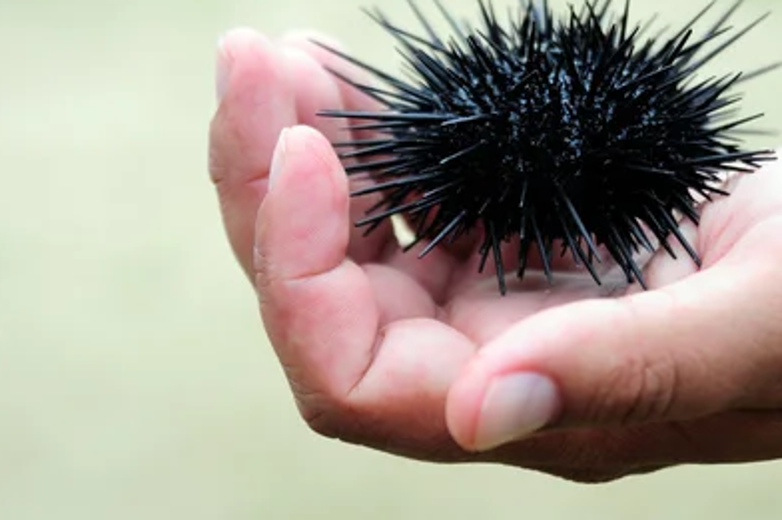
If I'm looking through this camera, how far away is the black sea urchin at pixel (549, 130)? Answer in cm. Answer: approx. 31.1 cm
